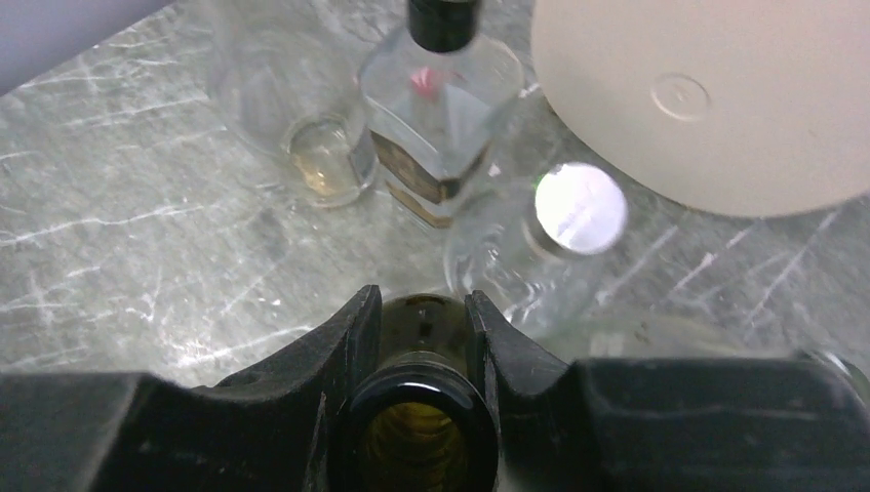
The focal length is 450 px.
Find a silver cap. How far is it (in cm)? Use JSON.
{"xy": [581, 205], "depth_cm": 15.5}
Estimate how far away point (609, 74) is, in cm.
30.3
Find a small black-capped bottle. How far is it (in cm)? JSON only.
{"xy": [411, 436], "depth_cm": 8.9}
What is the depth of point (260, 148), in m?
0.403
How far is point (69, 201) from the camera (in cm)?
38.8
